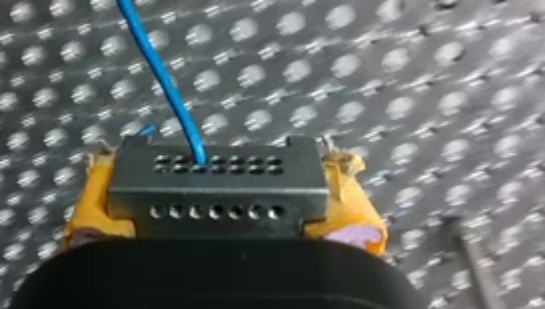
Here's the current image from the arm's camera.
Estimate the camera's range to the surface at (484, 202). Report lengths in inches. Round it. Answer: 10 inches
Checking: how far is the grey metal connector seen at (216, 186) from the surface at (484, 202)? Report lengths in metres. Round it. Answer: 0.18 metres
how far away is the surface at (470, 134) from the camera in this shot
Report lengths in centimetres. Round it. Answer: 25 centimetres
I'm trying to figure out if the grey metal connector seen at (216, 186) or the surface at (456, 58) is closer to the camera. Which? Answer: the grey metal connector seen at (216, 186)
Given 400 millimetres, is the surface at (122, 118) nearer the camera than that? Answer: yes
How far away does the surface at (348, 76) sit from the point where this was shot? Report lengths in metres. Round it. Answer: 0.25 metres
